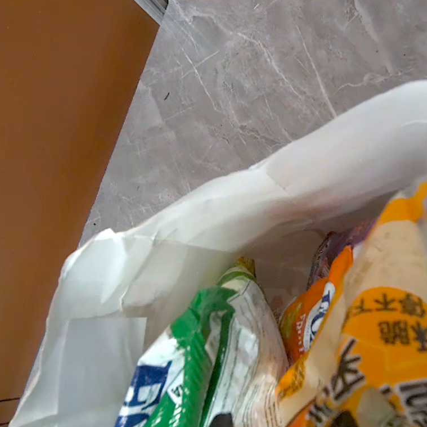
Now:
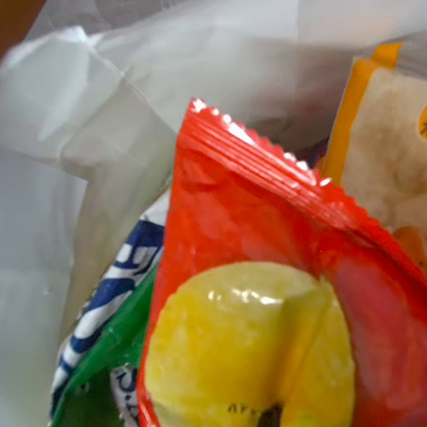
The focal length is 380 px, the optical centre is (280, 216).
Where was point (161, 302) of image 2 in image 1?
moved
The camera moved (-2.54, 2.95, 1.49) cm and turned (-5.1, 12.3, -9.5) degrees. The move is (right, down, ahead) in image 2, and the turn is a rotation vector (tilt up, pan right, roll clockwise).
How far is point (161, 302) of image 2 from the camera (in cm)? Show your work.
In image 1: it moved, so can't triangulate
Depth ≈ 7.8 cm
